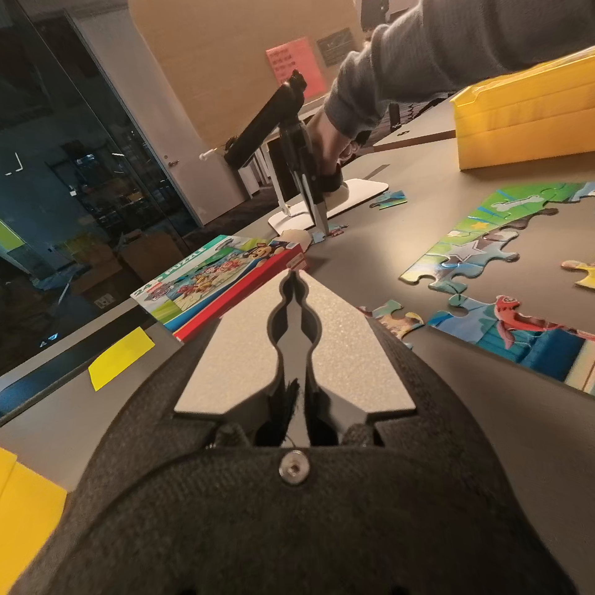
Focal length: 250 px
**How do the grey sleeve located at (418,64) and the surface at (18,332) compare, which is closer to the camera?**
grey sleeve located at (418,64)

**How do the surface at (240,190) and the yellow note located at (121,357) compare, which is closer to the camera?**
yellow note located at (121,357)

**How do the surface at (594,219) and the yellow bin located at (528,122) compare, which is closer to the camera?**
surface at (594,219)

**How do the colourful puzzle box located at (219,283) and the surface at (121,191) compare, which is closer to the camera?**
colourful puzzle box located at (219,283)

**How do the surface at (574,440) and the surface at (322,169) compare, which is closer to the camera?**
surface at (574,440)

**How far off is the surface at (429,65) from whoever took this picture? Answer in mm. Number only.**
224

